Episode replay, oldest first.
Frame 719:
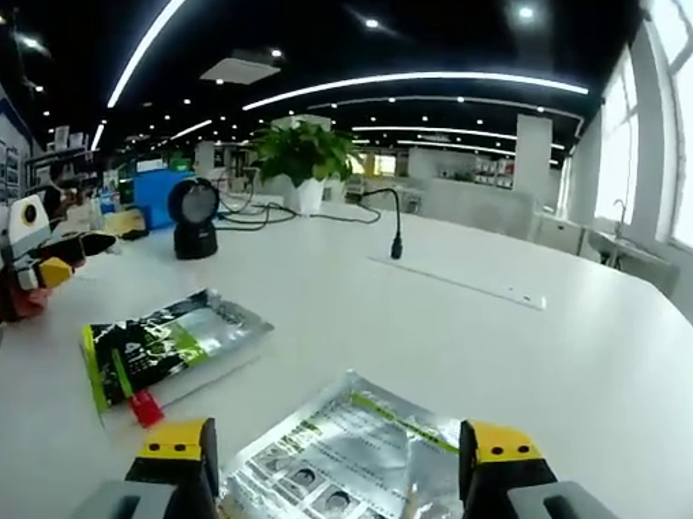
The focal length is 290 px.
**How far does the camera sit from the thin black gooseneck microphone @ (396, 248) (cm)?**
around 48.4 cm

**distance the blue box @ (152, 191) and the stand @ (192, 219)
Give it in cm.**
around 31.9 cm

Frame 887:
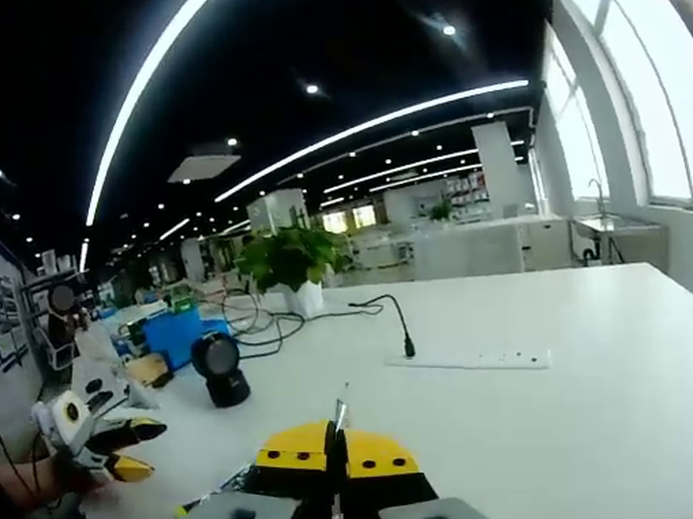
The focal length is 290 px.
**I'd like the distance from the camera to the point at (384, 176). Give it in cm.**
around 531.3 cm

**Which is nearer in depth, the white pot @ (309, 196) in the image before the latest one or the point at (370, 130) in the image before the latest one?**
the white pot @ (309, 196) in the image before the latest one

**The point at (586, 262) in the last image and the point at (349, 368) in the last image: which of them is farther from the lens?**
the point at (586, 262) in the last image

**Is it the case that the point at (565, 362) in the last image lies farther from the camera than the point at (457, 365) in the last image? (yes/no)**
no

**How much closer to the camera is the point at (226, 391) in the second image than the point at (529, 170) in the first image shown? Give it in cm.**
362.9 cm

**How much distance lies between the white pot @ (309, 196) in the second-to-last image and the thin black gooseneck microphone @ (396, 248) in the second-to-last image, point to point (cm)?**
around 53.6 cm

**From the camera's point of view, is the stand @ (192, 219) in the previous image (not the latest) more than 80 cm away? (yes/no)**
no

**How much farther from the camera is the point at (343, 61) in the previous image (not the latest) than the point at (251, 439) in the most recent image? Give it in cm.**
315.7 cm

